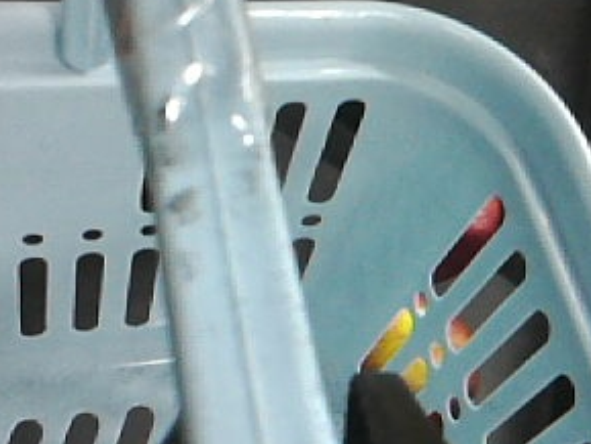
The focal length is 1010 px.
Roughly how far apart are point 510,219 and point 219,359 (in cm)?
17.9

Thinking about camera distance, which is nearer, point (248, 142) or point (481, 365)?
point (248, 142)

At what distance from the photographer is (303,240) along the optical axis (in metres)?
0.326

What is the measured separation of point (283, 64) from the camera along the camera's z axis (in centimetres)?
25.4

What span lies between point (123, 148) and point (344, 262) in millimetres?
86

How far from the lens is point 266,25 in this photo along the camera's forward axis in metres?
0.248

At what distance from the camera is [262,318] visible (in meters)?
0.096

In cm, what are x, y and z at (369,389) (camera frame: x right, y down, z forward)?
(0.8, 1.8, 11.1)

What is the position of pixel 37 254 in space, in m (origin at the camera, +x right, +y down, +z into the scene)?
(-0.076, 0.010, 0.297)

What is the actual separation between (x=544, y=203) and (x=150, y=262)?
0.148 metres

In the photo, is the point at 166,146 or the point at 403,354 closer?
the point at 166,146

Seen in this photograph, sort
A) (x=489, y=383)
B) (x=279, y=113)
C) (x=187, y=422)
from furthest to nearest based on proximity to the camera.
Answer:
(x=489, y=383), (x=279, y=113), (x=187, y=422)

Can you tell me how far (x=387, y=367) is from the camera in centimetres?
34.3

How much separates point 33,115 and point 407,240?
0.374 feet

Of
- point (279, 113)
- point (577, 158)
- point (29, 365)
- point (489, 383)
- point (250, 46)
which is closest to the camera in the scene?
point (250, 46)

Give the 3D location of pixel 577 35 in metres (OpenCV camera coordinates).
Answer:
(0.277, -0.184, 0.991)

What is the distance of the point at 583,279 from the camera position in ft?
0.778

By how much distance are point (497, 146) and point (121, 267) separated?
0.403 ft

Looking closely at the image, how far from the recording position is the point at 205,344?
3.71 inches

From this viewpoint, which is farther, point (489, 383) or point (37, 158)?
point (489, 383)

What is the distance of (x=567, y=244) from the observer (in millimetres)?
242

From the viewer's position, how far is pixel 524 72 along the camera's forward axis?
0.837 feet
